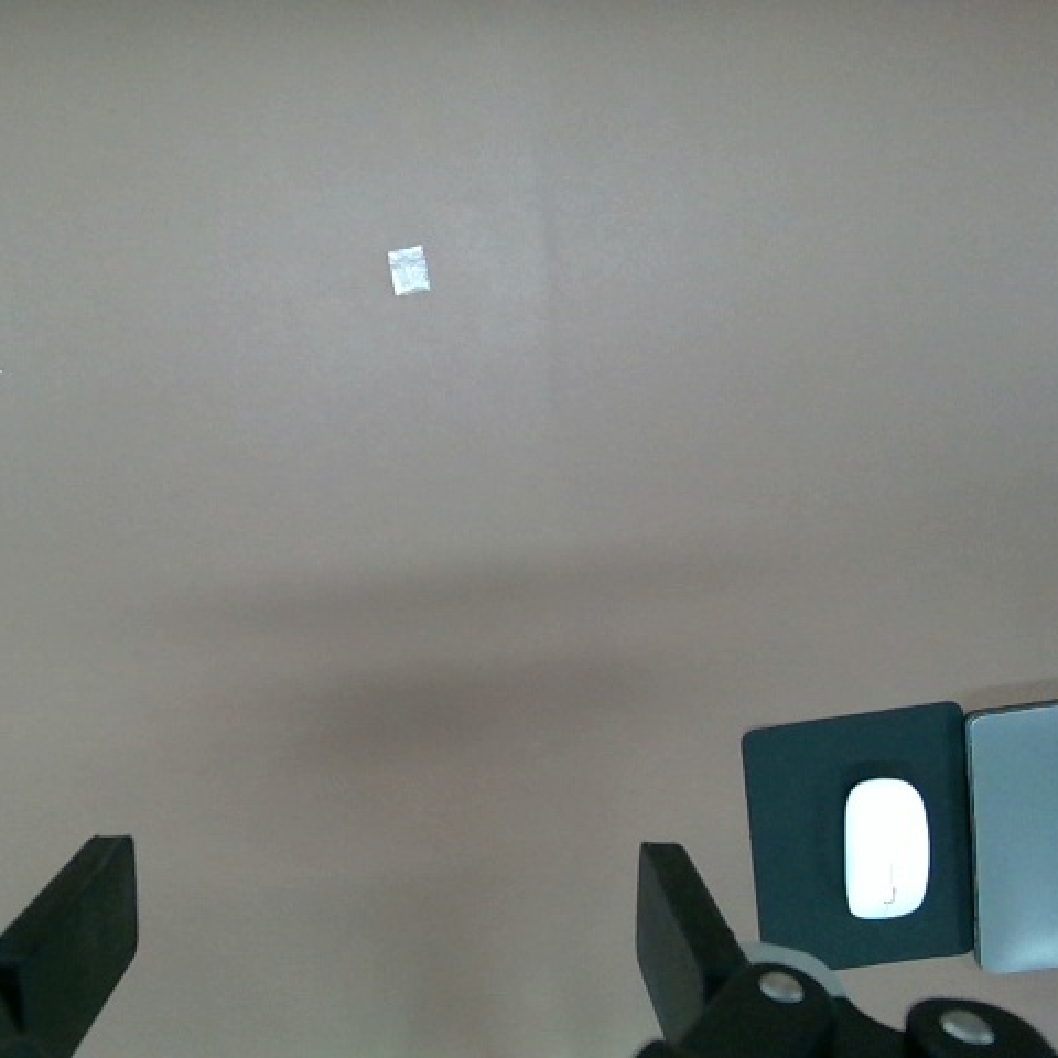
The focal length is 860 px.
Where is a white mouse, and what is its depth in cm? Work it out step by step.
Location: (884, 816)
Edge pixels: (845, 848), (929, 848)
Size in the image = 929 - 845 = 84 px
True size ≈ 6.1 cm
Distance from the camera = focal length · true size / size in the image = 860 · 6.1 / 84 = 62.5 cm
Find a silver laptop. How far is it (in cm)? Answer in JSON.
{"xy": [1056, 770], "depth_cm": 62.3}
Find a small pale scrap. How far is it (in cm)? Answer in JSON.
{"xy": [408, 263], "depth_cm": 57.7}
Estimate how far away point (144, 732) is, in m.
0.64
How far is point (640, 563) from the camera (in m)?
0.61
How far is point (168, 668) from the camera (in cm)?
62.8
